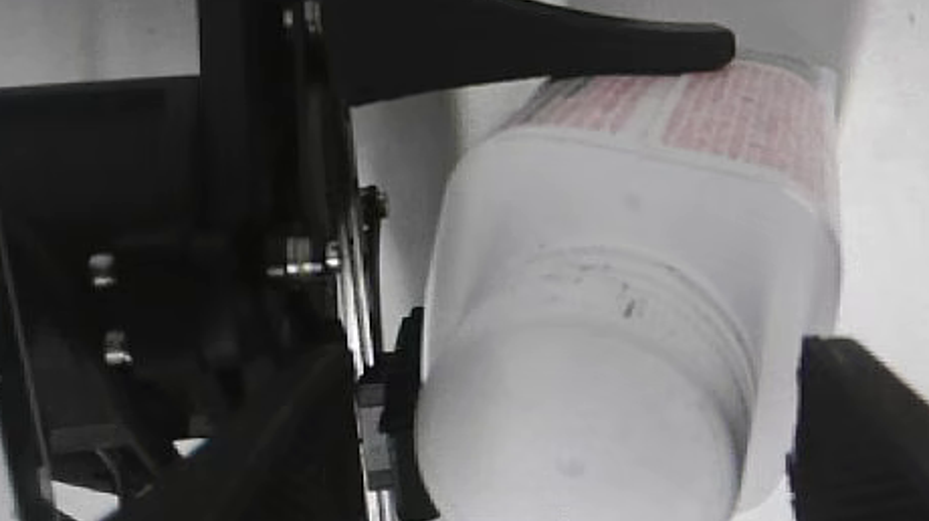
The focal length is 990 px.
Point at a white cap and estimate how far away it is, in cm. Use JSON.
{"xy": [580, 410], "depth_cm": 10.5}
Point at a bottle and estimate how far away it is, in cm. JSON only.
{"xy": [635, 263], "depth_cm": 11.6}
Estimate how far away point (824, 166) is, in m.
0.145
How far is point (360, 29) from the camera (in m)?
0.150
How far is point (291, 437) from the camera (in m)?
0.095
